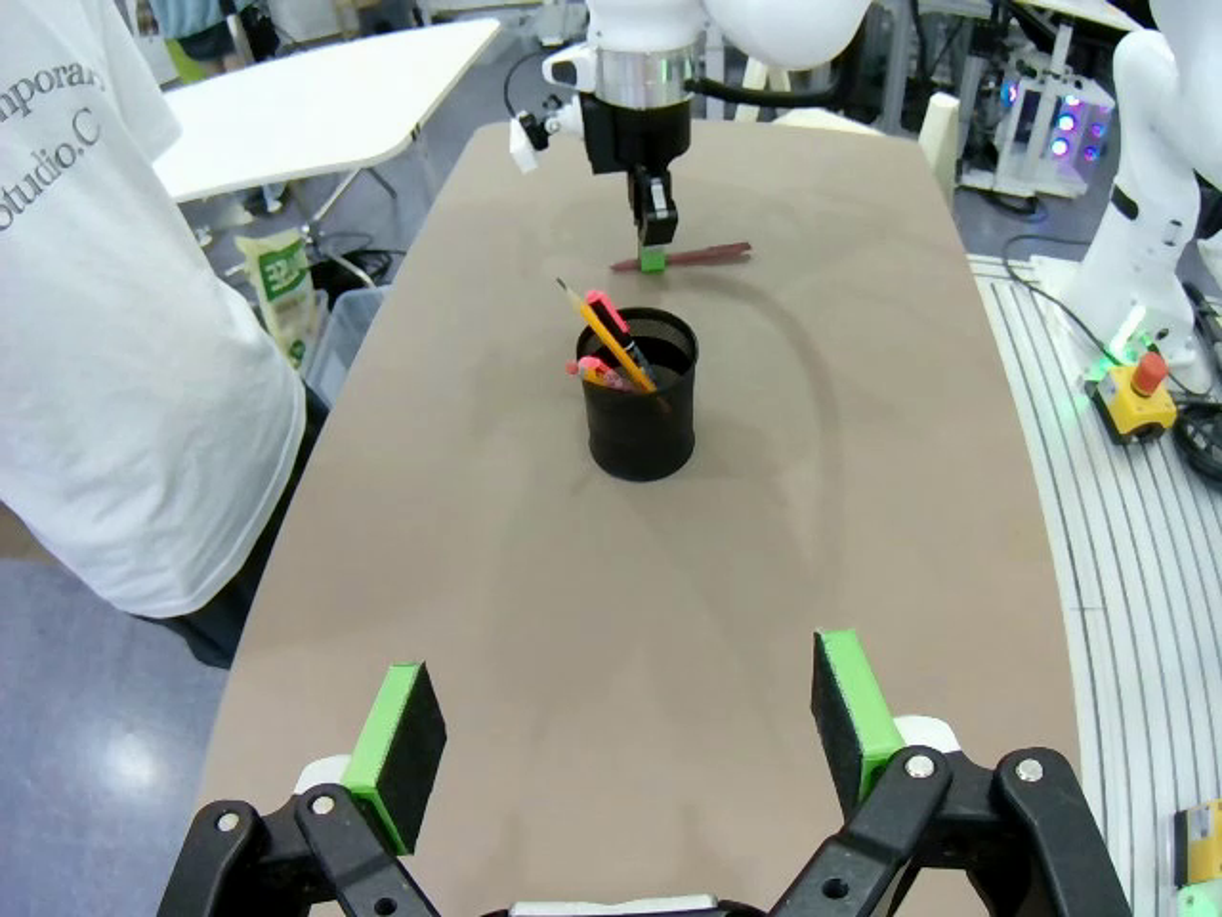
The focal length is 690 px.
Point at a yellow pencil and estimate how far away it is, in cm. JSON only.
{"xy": [634, 371], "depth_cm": 45.4}
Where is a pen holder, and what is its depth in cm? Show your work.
Position in the image: (642, 434)
Endpoints: (584, 392), (691, 396)
Apparent size = √((691 − 584)² + (396 − 392)²) = 107 px
True size ≈ 7.2 cm
Depth = focal length × true size / apparent size = 690 × 7.2 / 107 = 46.4 cm
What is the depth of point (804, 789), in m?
0.38
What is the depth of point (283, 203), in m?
2.74
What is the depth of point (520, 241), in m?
0.70
